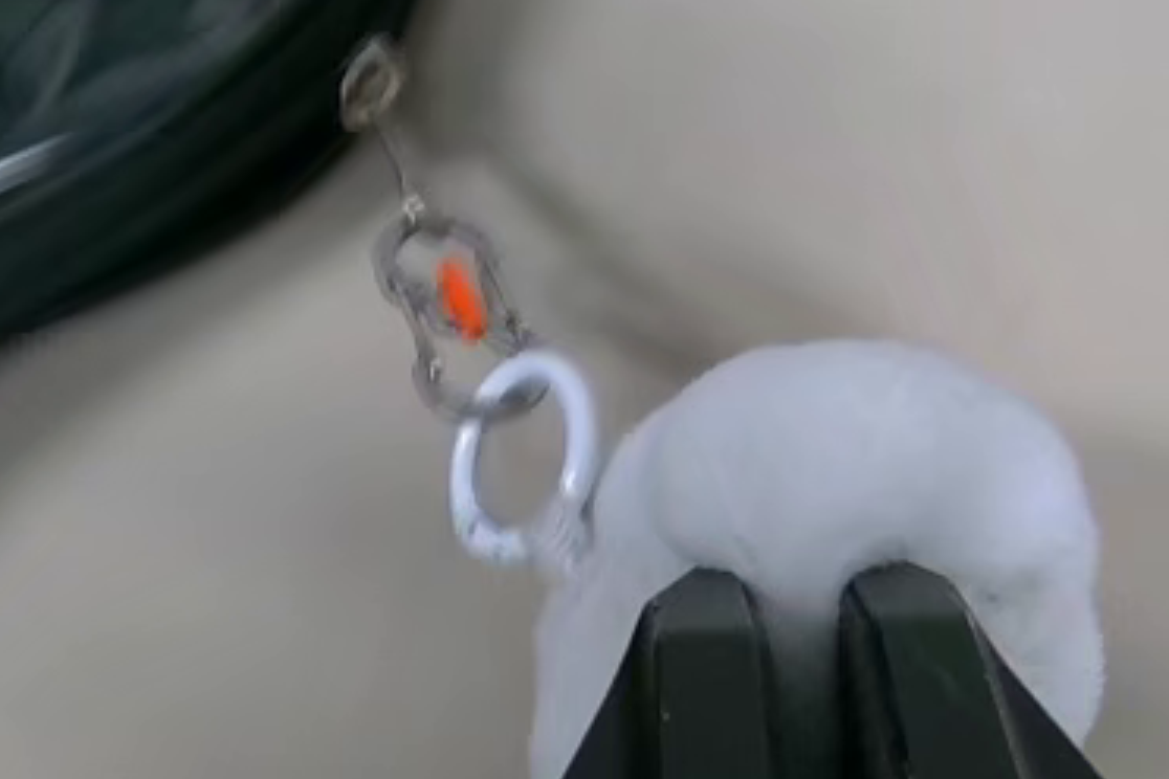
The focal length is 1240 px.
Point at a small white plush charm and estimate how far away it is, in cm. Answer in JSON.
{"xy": [887, 488], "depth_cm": 9.1}
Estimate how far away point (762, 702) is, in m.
0.073
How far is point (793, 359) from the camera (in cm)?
10.0
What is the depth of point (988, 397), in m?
0.100
